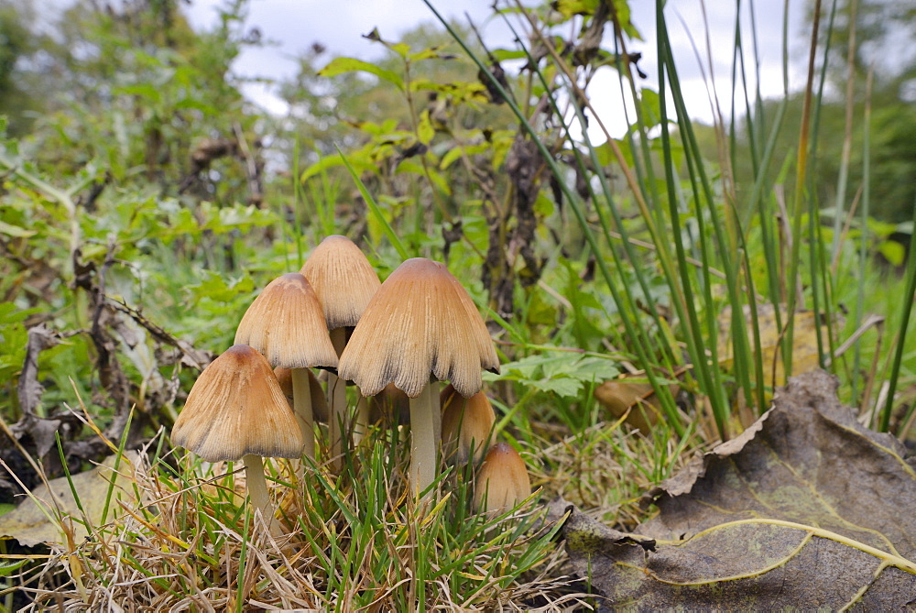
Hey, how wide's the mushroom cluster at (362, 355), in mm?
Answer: Just about 98 millimetres.
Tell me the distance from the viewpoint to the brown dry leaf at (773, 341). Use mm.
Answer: Roughly 351 millimetres.
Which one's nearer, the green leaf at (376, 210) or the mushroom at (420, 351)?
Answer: The mushroom.
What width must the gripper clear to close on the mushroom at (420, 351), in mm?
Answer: It's about 47 millimetres across.
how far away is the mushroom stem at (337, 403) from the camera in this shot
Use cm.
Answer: Around 25.0 centimetres.
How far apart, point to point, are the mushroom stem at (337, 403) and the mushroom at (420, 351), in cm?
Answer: Roughly 7.0 centimetres.
